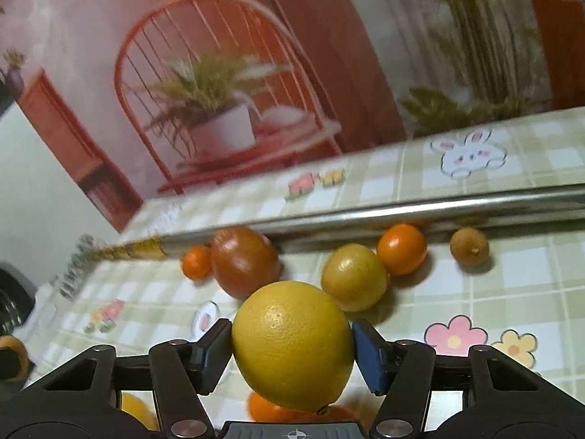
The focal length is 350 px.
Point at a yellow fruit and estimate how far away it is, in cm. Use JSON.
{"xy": [291, 336], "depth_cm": 11.3}
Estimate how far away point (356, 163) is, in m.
0.403
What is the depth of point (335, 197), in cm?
36.8
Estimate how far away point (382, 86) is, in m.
0.521
